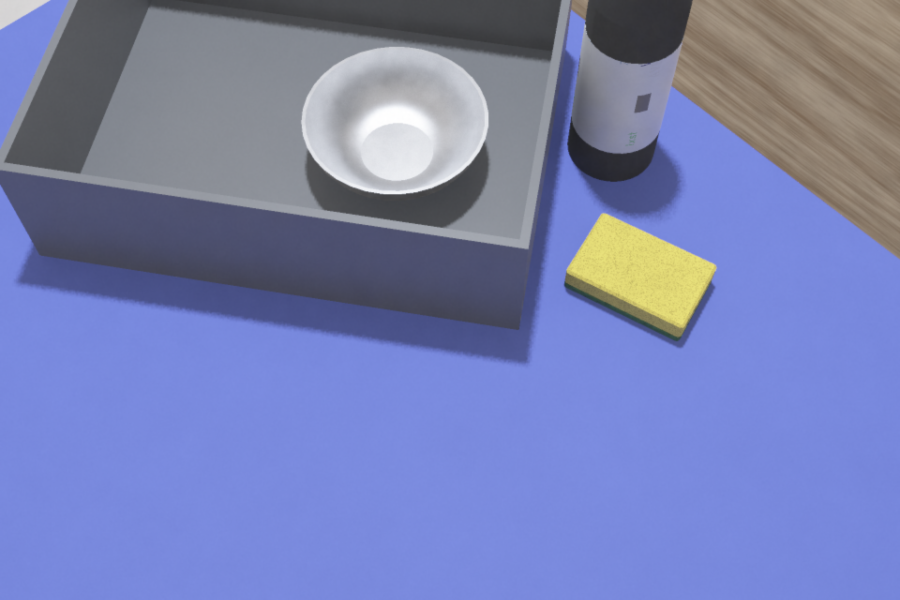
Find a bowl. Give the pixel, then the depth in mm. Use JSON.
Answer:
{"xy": [395, 123], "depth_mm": 1030}

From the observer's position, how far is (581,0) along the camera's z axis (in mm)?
1598

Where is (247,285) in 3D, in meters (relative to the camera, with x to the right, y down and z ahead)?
(-0.165, -0.012, 0.950)

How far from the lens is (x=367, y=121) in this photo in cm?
102.9

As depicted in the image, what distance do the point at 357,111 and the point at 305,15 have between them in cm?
13.3

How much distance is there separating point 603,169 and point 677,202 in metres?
0.07

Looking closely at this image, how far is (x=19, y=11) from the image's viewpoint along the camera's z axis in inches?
86.73

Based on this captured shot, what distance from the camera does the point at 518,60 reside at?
107.2 centimetres

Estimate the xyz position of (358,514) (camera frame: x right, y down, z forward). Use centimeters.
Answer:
(-6.7, 15.7, 85.8)

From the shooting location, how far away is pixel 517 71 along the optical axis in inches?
41.95

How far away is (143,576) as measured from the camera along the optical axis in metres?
0.83

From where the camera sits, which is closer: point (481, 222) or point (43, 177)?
point (43, 177)

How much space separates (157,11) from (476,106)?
333mm

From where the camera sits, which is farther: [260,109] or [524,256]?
[260,109]

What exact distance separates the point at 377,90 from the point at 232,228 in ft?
0.73

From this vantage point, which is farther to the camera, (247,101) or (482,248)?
(247,101)

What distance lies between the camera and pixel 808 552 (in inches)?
33.25

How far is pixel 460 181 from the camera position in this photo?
39.53 inches
